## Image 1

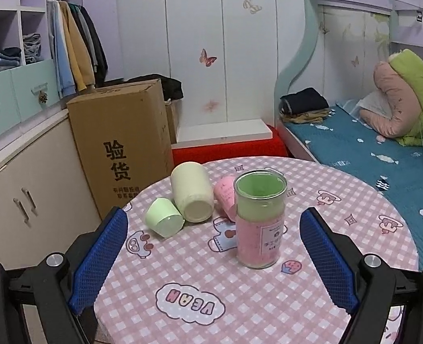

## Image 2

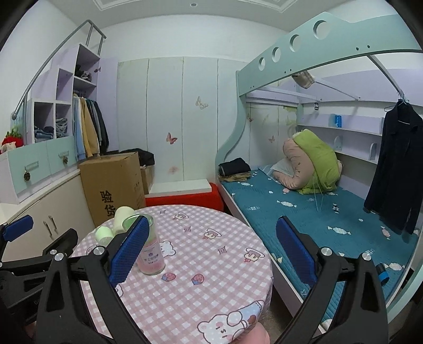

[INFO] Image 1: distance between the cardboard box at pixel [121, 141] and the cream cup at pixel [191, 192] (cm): 83
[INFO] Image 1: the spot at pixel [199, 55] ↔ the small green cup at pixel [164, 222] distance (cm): 150
